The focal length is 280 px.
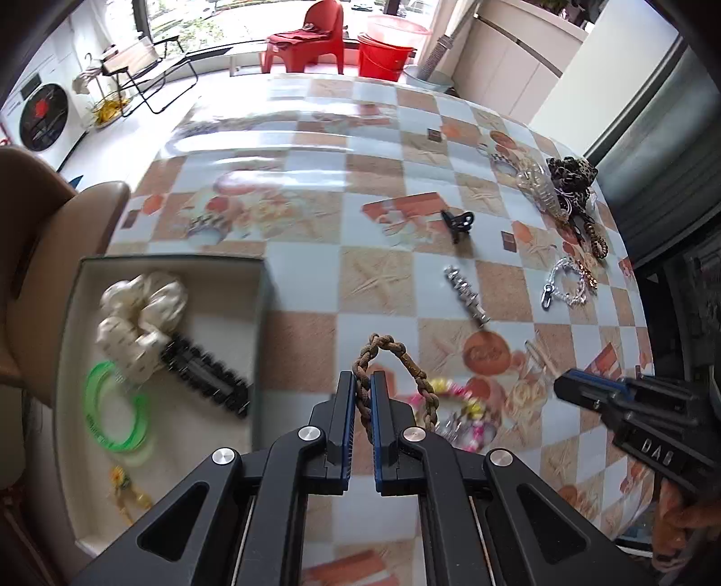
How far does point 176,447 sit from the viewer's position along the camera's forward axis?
0.159 metres

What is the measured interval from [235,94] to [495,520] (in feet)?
1.696

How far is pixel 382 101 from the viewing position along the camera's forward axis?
1.066ft

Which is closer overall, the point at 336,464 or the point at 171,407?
the point at 336,464

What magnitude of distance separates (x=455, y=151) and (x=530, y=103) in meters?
0.872

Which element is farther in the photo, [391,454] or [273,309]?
[273,309]

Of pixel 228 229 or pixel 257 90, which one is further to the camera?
pixel 257 90

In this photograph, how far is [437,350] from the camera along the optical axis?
224mm

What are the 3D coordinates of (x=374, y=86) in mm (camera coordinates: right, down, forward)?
(17, -348, 336)

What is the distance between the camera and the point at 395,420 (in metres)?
0.094

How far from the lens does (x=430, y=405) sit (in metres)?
0.122

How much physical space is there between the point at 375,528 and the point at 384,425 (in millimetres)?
154

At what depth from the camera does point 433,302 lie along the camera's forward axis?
23.7 centimetres

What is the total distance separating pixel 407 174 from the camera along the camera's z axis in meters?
0.286

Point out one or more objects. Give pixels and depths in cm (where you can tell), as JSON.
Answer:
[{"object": "green bangle", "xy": [115, 410]}, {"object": "white scrunchie", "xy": [135, 320], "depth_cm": 16.4}, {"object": "open box", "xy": [264, 289], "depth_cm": 18.9}, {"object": "brown braided bracelet", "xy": [399, 351]}, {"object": "black hair clip", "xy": [205, 379], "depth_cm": 17.1}]

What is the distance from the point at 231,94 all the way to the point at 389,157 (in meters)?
0.283

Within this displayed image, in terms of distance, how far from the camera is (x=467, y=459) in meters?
0.075

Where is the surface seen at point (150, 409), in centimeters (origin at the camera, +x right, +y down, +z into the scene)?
(-17.1, 8.2, 16.3)
